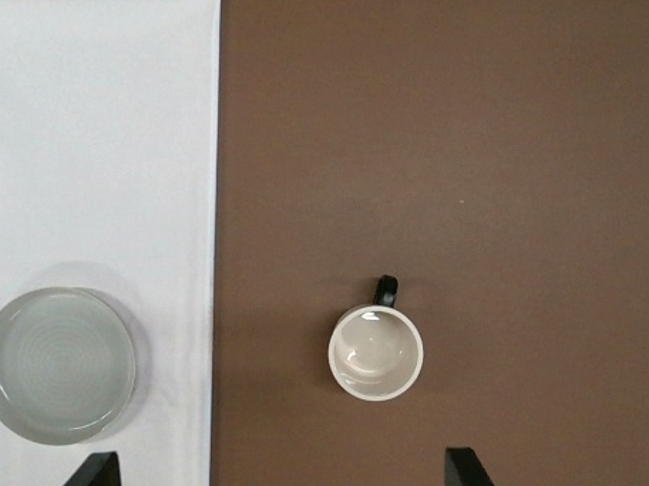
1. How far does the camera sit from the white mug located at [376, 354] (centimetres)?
Around 63 centimetres.
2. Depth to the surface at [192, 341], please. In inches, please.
Around 25 inches.
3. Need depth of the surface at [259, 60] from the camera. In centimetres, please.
Around 65 centimetres.
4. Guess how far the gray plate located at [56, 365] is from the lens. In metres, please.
Around 0.63 metres.
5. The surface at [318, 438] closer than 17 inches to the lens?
No.
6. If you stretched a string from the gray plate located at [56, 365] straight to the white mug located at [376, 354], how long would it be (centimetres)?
Around 37 centimetres.
